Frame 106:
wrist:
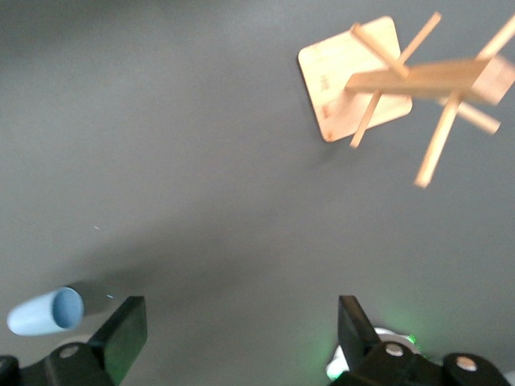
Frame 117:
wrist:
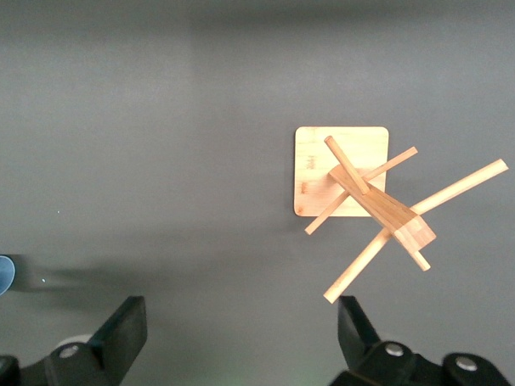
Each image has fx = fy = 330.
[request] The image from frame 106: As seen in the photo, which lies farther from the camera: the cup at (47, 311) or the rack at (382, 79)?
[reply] the cup
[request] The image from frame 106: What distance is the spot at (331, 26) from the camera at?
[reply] roughly 52.8 cm
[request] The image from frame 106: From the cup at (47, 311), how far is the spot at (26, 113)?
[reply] roughly 34.8 cm
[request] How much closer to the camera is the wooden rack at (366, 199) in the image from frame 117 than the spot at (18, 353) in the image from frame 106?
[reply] 34.8 cm
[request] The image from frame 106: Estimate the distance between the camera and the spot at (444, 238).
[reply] roughly 64.9 cm
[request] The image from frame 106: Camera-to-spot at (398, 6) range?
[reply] roughly 52.3 cm
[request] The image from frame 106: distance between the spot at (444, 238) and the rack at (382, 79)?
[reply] roughly 40.1 cm
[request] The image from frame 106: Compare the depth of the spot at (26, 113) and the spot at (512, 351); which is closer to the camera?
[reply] the spot at (26, 113)
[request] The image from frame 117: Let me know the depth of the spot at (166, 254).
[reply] roughly 64.0 cm
